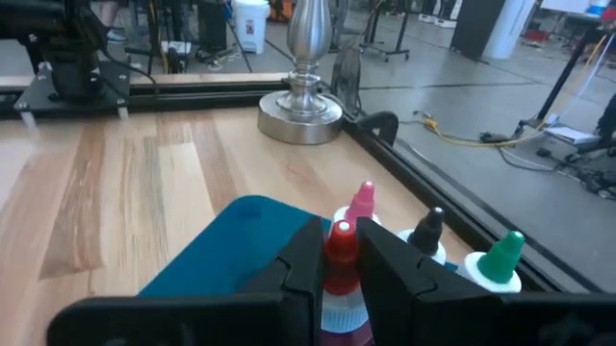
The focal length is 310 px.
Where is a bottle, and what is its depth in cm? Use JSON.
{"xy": [488, 268], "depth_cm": 14.6}
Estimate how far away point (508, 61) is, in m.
5.068
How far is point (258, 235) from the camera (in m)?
0.237
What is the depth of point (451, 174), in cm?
210.6
